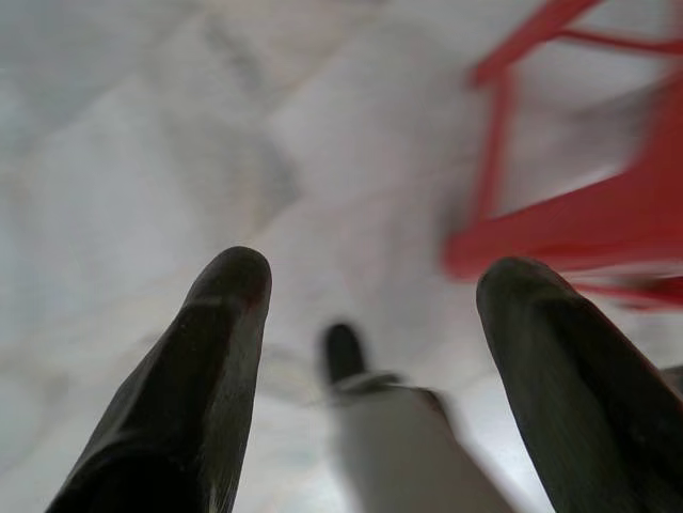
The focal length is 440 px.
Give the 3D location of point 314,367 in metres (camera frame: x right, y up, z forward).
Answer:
(-0.043, -0.170, 0.656)

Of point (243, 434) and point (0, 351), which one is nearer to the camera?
point (243, 434)

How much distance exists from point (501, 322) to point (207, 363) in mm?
61

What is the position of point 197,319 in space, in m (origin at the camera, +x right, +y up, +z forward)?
(-0.023, -0.010, 0.069)

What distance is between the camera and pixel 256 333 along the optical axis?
96 mm

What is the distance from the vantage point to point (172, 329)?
0.068 meters

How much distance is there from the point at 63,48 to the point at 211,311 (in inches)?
39.95

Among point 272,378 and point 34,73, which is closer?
point 272,378

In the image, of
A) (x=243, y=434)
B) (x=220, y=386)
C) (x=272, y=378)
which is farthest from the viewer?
(x=272, y=378)

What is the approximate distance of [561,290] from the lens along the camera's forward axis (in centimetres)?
8.0

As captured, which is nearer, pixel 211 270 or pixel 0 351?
pixel 211 270

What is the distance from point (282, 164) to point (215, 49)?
0.770 ft

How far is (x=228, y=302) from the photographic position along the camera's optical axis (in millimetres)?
74

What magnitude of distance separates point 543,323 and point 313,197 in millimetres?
606

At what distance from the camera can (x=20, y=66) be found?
84.3cm

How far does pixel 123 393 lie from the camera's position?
60mm

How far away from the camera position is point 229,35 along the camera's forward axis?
2.312ft

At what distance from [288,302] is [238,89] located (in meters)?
0.347

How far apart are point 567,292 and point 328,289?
58.6 cm

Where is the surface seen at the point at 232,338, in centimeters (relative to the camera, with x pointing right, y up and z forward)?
(-1.8, -1.3, 6.8)

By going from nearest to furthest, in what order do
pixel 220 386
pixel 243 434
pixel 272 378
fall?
pixel 220 386 → pixel 243 434 → pixel 272 378

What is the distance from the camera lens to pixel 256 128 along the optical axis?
669 mm

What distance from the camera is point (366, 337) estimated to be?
0.660m
